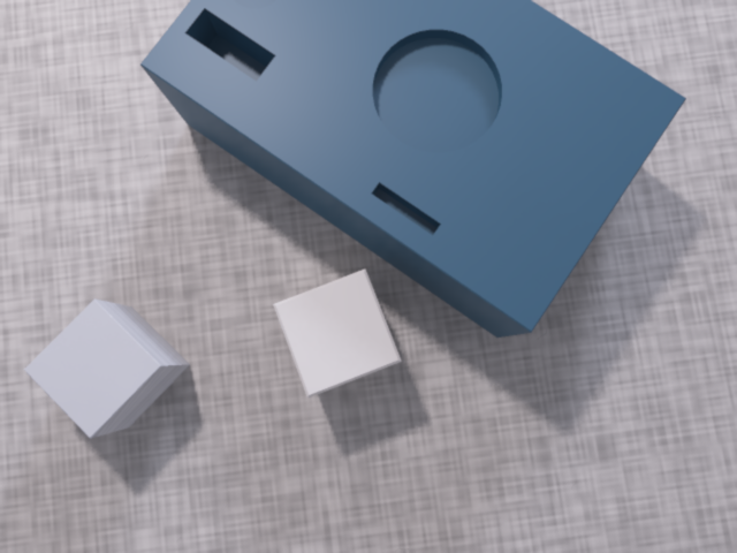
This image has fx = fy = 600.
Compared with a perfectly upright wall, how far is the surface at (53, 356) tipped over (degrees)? 90°.
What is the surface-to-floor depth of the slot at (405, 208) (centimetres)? 0.9 cm.
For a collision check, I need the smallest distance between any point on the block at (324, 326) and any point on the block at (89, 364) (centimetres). 5.1 cm.
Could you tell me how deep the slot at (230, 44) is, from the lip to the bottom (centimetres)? 2.0 cm.
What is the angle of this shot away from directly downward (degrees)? 8°.
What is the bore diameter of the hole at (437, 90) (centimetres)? 5.1 cm.
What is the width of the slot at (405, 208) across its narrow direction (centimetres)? 0.6 cm.
